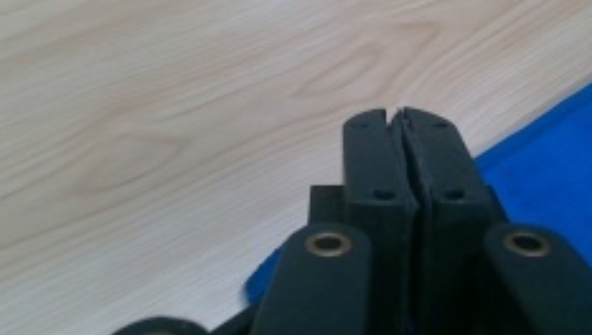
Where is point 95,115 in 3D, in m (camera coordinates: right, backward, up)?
(-0.060, -0.170, 0.016)

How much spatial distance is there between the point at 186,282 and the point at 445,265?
9.0 centimetres

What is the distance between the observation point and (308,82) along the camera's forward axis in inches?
7.13

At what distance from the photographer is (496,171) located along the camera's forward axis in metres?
0.171

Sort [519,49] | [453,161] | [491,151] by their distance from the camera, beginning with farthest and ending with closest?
1. [519,49]
2. [491,151]
3. [453,161]

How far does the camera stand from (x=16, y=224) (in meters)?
0.154

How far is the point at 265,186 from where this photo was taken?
16.5 cm

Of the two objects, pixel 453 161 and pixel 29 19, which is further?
pixel 29 19

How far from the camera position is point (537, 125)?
17.9cm

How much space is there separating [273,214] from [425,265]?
0.085 meters

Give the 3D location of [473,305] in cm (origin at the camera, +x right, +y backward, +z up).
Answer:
(2.6, -7.9, -2.0)

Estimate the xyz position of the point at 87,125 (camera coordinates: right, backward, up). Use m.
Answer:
(-0.061, -0.168, 0.013)

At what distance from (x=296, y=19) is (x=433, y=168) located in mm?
121

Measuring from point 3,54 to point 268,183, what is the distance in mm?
92

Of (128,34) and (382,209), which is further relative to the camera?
(128,34)

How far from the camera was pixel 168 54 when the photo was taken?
18.1cm

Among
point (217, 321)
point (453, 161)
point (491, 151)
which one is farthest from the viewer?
point (491, 151)

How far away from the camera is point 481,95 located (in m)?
0.185

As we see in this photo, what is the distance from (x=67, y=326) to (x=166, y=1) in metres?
0.107

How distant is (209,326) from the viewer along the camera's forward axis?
0.482 ft

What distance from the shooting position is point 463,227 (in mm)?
77

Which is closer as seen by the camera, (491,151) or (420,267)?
(420,267)

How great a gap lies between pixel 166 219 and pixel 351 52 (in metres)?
0.083
